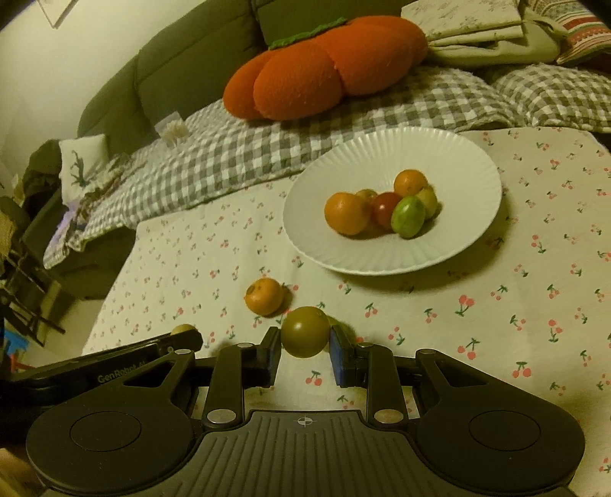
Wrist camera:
Q: If the robot clears objects from right to left in the image, which does it pick first, the brownish-green tomato at (304, 333) or the green fruit at (410, 213)?
A: the green fruit
Q: If the rule is 'grab the green fruit at (410, 213) unless it is farther from the camera than the brownish-green tomato at (304, 333)', should the green fruit at (410, 213) be grabbed?
A: no
Q: If a robot sorting these two by position mixed up its rule and ordered them left-to-right instead of right-to-left, which comes first, the brownish-green tomato at (304, 333) or the green fruit at (410, 213)?
A: the brownish-green tomato
Q: Would it be correct to say the orange at (346, 211) sits farther from the lens than the brownish-green tomato at (304, 333)?
A: yes
Q: With y measured upward from the image's bottom edge, is the y of the brownish-green tomato at (304, 333) greater than the y of the green fruit at (410, 213)?
A: no
